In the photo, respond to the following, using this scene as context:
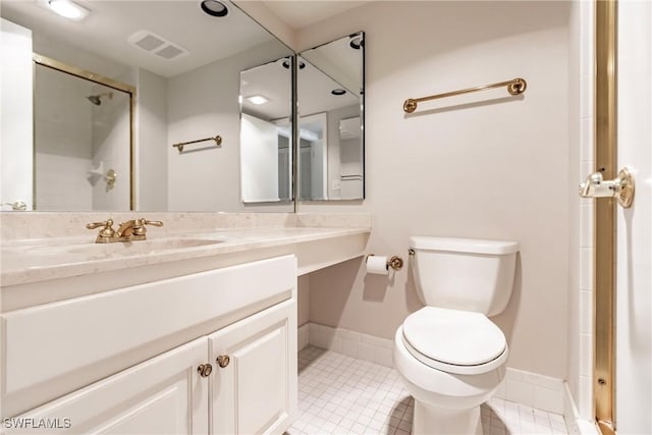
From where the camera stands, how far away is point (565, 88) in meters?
1.28

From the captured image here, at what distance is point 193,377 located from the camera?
0.73 m

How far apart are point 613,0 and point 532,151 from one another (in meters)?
0.61

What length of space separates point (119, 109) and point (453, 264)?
1.51m

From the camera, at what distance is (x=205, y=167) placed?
1.45 metres

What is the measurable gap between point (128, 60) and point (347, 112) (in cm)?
111

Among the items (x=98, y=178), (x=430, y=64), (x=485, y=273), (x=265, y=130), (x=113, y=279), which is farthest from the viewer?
(x=265, y=130)

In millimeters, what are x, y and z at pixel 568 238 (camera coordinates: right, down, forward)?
(1055, 93, 1280)

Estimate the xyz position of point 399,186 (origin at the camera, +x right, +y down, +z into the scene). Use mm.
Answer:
(412, -171, 1646)

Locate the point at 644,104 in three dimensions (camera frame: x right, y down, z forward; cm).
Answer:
(47, -17, 43)

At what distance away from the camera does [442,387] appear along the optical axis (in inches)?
34.7

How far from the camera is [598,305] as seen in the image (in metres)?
0.96

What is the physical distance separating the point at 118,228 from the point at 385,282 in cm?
132

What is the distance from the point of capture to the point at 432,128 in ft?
5.10

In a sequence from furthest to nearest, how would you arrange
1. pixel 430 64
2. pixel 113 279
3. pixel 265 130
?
pixel 265 130 → pixel 430 64 → pixel 113 279

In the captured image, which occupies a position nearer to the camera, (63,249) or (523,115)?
(63,249)

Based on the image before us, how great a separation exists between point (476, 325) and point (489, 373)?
0.25 m

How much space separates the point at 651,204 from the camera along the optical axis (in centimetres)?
40

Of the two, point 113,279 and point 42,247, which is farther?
point 42,247

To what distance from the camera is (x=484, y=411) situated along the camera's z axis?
52.4 inches

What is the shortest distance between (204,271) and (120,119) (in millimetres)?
784

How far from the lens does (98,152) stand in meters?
1.07

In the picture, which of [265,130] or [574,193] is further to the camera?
[265,130]
